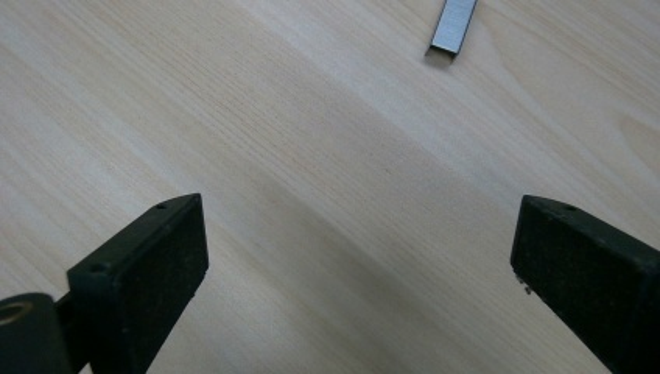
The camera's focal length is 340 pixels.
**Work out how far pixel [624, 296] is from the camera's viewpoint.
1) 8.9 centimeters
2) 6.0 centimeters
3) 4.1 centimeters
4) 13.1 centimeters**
2) 6.0 centimeters

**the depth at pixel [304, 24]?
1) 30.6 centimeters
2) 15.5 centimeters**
2) 15.5 centimeters

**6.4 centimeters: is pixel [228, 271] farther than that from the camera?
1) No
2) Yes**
2) Yes

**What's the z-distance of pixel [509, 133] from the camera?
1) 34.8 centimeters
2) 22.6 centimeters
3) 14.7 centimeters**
3) 14.7 centimeters

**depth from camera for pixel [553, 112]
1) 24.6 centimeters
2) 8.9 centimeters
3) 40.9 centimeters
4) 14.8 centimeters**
4) 14.8 centimeters

